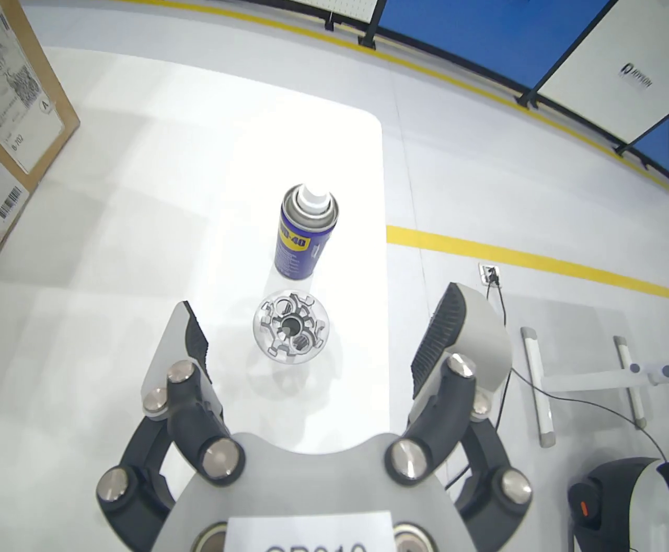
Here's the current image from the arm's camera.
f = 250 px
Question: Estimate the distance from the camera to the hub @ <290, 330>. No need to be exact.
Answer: About 19 centimeters from the camera.

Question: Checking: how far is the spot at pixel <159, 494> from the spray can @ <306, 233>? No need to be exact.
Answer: approx 16 centimeters

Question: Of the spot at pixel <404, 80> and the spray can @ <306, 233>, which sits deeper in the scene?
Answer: That's the spot at pixel <404, 80>.

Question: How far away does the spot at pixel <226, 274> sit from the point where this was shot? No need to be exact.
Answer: About 25 centimeters.

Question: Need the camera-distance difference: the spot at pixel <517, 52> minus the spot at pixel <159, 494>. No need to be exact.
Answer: About 169 centimeters.

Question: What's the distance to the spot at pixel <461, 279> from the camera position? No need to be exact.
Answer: Estimated at 109 centimeters.

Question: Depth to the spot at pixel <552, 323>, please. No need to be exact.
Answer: 113 centimeters or so.

